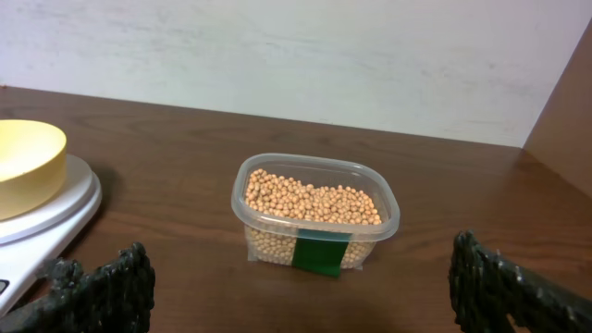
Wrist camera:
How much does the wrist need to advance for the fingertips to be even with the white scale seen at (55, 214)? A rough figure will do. ~15 centimeters
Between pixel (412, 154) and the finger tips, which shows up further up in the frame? pixel (412, 154)
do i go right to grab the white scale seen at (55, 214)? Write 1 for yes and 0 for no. 0
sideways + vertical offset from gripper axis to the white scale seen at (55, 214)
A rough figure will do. 22 centimeters to the left, then 8 centimeters down
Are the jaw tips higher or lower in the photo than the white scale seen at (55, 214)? lower
